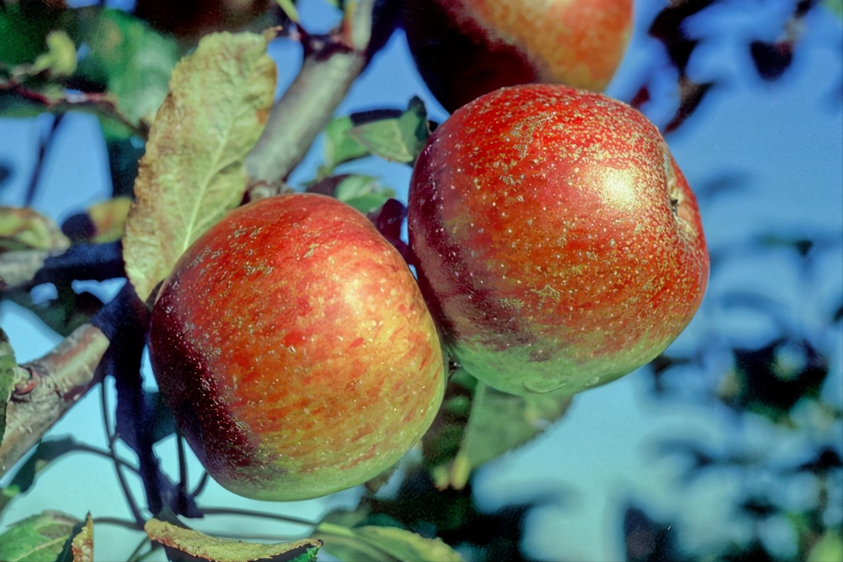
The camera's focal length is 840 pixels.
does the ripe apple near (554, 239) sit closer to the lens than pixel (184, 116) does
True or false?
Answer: true
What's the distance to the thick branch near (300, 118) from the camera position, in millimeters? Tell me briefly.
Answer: Measured from the camera, the thick branch near (300, 118) is 241 millimeters away.
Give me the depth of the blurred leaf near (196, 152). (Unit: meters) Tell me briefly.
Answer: Measured from the camera, the blurred leaf near (196, 152) is 0.212 meters away.
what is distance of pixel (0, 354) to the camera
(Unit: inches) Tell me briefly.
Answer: The range from the camera to pixel (0, 354) is 7.4 inches.
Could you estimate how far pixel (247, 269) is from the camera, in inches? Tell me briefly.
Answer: From the lens, pixel (247, 269) is about 7.1 inches away.
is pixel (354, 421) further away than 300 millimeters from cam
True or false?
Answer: false
